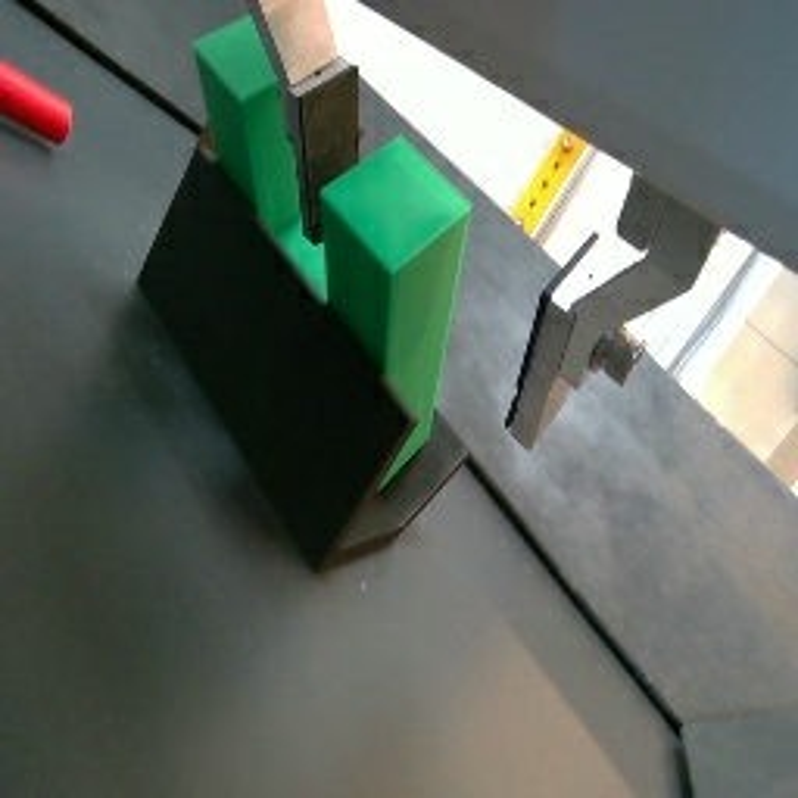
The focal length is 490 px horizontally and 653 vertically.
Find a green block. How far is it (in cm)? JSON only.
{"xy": [394, 229], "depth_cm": 12.9}
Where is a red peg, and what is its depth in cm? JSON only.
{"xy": [26, 101], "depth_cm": 19.9}
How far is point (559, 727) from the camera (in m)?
0.20
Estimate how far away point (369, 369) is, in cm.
14.7
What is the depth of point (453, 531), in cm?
26.3
